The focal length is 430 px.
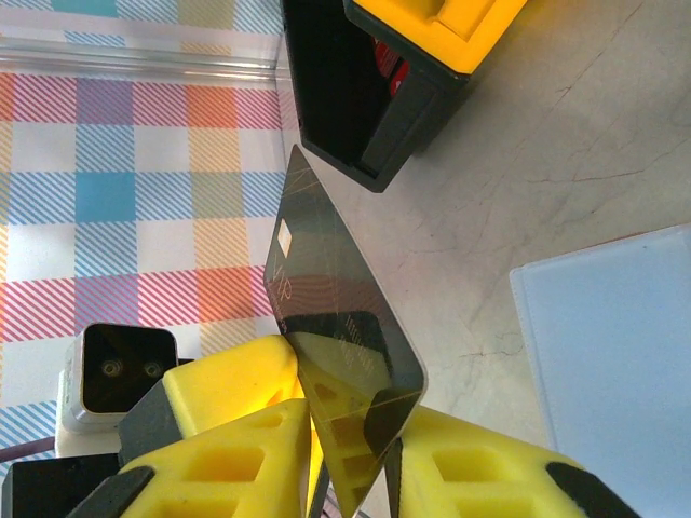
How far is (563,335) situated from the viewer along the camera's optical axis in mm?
156

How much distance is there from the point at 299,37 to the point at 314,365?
0.298m

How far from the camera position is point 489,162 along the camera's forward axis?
234mm

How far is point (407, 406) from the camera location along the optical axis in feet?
0.235

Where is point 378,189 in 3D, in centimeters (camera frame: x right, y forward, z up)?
(2.7, 30.6, 5.1)

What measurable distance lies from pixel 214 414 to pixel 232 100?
30.67 inches

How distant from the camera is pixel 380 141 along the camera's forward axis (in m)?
0.272

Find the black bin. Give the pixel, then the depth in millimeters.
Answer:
(346, 108), 318 millimeters

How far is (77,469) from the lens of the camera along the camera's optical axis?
142 mm

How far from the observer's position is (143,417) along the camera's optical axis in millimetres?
130

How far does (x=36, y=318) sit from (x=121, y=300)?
0.372 ft

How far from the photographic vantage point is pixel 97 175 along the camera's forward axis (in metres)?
0.685

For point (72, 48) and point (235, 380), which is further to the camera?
point (72, 48)

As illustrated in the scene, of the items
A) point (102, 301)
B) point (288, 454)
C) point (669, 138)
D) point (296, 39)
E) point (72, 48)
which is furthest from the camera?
point (72, 48)

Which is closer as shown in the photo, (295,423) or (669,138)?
(295,423)

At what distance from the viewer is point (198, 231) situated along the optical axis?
0.710 meters

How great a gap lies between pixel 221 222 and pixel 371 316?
68.0 centimetres

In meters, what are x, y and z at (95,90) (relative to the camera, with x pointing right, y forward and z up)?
(-0.420, 0.722, 0.293)
